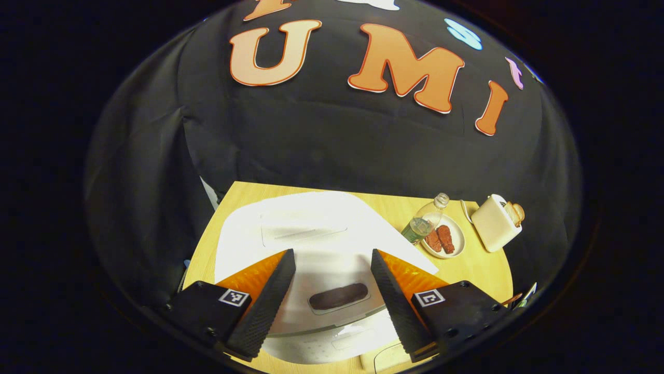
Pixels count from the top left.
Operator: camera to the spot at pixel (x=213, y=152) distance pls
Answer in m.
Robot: I'd estimate 0.60 m.
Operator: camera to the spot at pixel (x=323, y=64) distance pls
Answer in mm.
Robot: 339 mm, roughly.
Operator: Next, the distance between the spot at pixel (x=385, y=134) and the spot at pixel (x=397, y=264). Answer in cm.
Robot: Roughly 48 cm in a straight line.
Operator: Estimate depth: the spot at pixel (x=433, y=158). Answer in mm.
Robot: It's roughly 543 mm from the lens.
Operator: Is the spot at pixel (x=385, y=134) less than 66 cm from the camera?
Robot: Yes.
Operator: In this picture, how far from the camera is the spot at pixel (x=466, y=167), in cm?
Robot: 55 cm from the camera.
